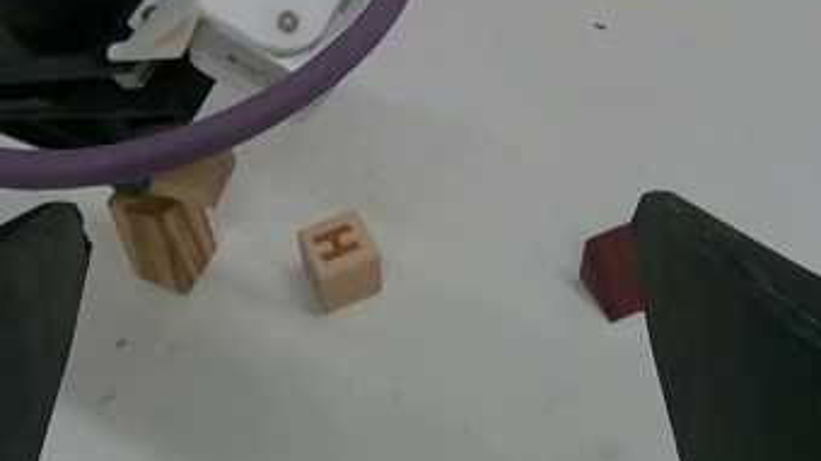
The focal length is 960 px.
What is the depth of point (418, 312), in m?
0.441
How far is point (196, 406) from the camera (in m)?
0.413
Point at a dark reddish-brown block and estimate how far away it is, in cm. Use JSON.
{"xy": [609, 278], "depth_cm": 43.1}
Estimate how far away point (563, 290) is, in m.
0.446
